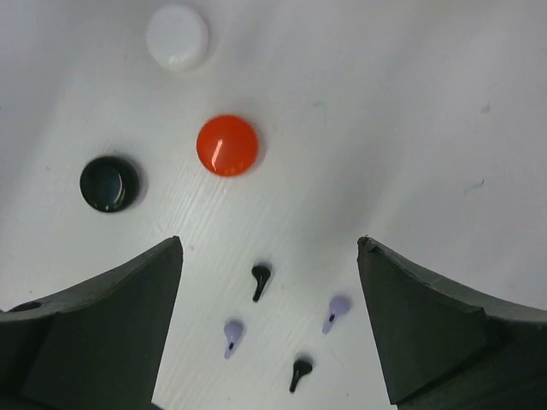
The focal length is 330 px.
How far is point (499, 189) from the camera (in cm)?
25.3
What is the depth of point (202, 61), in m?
0.27
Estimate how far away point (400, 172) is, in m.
0.26
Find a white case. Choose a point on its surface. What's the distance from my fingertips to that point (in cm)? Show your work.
Where the fingertips would meet: pixel (269, 243), depth ≈ 14.9 cm
White case: pixel (176, 35), depth ≈ 25.1 cm
Ahead = object depth - fingertip depth = 25.1 - 14.9 = 10.2 cm
Right of the fingertips ≈ -7.2 cm
Down from the fingertips ≈ -14.6 cm
Straight-line distance = √(ahead² + right² + down²) = √(10.2² + (-7.2)² + (-14.6)²) = 19.2 cm
